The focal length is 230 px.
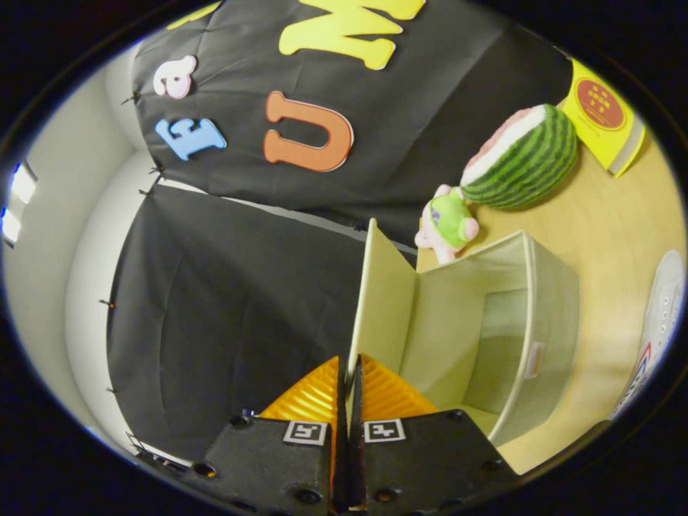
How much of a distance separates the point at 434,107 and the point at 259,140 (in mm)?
558

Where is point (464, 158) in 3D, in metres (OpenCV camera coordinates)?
(0.349, -0.333, 0.543)

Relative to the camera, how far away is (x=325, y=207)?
922mm

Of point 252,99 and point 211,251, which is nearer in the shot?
point 252,99

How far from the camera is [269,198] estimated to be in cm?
93.7

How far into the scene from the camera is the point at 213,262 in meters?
0.874

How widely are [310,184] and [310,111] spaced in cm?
34.1

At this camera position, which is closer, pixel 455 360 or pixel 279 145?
pixel 455 360

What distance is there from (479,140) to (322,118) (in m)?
0.443

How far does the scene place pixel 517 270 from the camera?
0.242 meters

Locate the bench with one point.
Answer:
[607, 236]

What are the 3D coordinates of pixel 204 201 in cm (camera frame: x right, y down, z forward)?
(-67.5, -31.8, 93.7)

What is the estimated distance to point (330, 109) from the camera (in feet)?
1.648

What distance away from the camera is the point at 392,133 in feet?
1.764

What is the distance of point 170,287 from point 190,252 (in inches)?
7.89

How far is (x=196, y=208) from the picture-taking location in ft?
3.007

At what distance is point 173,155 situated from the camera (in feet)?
2.381

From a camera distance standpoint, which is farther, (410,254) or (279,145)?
(410,254)
